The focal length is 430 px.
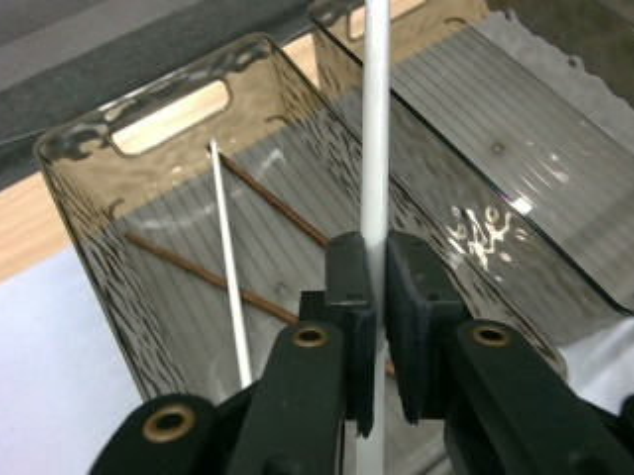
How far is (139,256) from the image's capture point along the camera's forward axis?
0.978ft

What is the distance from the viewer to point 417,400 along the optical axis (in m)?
0.073

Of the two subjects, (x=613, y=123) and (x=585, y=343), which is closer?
(x=585, y=343)

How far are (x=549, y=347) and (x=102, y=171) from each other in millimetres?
285

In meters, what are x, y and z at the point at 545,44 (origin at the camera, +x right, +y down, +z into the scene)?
(0.172, -0.145, 0.312)

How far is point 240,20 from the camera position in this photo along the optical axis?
136.2cm

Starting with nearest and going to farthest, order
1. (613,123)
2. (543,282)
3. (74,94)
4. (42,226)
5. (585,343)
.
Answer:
(543,282)
(585,343)
(613,123)
(42,226)
(74,94)

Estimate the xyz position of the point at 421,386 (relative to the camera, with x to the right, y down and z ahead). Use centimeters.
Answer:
(1.8, 2.6, 7.2)

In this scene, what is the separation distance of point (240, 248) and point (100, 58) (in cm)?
130.3

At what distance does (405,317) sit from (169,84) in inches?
9.53

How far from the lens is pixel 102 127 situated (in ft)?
0.884

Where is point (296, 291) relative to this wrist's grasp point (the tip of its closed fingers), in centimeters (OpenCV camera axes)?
(-2.8, 2.7, 16.1)

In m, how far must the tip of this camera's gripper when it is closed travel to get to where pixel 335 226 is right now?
0.180

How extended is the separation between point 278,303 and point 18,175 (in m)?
1.163

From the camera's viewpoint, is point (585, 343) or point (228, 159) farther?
point (228, 159)

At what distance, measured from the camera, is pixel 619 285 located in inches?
10.14

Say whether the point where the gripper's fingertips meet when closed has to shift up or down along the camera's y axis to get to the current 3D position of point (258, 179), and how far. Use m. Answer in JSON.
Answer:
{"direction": "up", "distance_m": 0.050}

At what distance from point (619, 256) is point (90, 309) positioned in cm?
34.3

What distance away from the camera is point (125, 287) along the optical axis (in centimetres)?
24.9

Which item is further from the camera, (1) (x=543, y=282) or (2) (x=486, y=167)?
(2) (x=486, y=167)

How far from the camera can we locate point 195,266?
0.284 metres

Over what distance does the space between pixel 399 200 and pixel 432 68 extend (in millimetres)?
179

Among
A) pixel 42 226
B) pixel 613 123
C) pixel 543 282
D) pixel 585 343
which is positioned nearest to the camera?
pixel 543 282

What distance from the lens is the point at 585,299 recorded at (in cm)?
19.5

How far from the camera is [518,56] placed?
341 millimetres

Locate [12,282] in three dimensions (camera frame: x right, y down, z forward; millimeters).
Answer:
(-204, 30, 298)

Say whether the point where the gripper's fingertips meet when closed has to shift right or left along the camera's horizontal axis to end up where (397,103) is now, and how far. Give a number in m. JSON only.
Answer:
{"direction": "right", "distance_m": 0.031}
